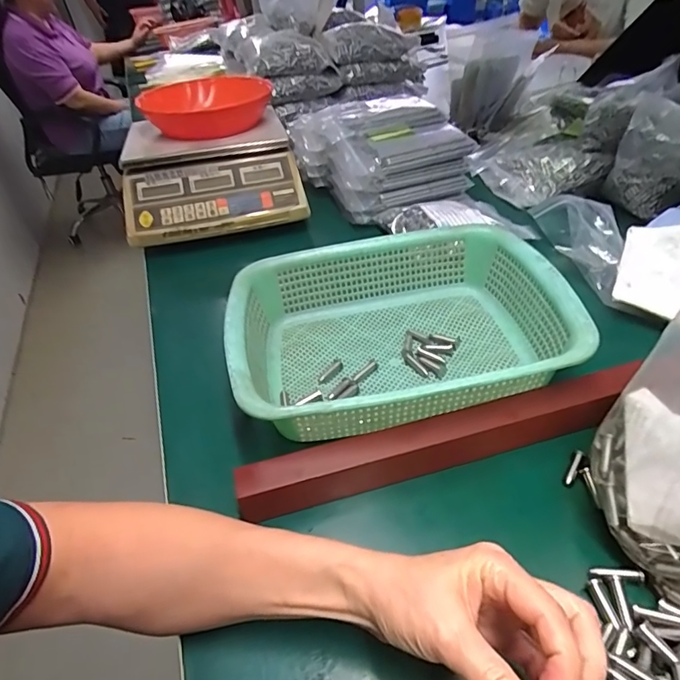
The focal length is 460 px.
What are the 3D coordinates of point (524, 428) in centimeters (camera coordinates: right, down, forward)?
(14.7, 7.0, 36.8)

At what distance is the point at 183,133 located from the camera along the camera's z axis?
0.69 metres

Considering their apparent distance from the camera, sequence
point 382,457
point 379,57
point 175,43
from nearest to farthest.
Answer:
point 382,457 < point 379,57 < point 175,43

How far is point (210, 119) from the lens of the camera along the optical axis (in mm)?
675

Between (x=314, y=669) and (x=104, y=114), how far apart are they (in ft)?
6.70

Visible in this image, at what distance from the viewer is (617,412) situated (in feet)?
1.07

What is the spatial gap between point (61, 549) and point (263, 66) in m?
0.87

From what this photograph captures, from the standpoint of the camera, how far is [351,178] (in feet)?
2.11

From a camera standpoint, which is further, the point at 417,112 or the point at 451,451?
the point at 417,112

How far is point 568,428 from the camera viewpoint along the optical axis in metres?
0.38

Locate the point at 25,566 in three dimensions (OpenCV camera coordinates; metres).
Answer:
(-0.175, 0.126, 0.258)

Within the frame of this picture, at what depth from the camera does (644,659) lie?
0.26 meters

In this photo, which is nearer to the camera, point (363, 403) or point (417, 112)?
point (363, 403)

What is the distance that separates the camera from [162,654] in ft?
1.66

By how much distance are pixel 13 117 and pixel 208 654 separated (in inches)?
80.17

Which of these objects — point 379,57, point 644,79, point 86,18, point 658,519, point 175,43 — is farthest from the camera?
point 86,18

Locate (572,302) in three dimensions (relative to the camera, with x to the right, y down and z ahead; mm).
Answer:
(192, -31, 383)

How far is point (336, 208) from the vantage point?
745 mm

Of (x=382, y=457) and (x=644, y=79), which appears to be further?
(x=644, y=79)

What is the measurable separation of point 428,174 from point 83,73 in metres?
1.60

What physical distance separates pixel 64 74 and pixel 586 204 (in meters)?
1.80

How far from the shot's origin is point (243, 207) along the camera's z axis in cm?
65.9

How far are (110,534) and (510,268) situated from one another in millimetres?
415
